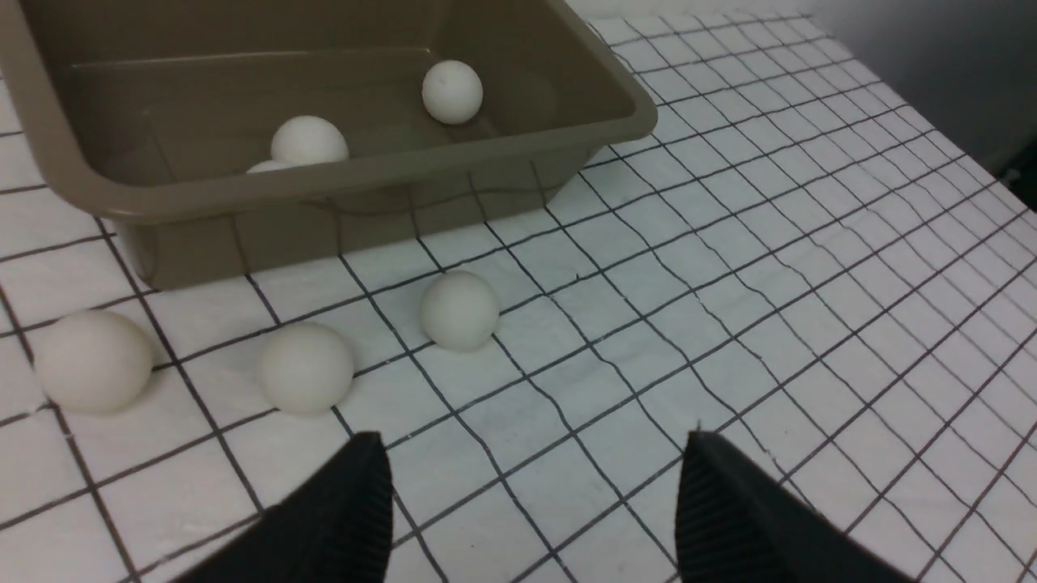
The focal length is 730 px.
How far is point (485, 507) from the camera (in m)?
0.315
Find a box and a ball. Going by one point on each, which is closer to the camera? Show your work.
Box: pixel (156, 83), depth ≈ 38.8 cm
Ball: pixel (95, 357), depth ≈ 26.7 cm
Comparison: 26.7 < 38.8
Closer: ball
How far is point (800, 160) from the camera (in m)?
0.617
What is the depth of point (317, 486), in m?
0.095
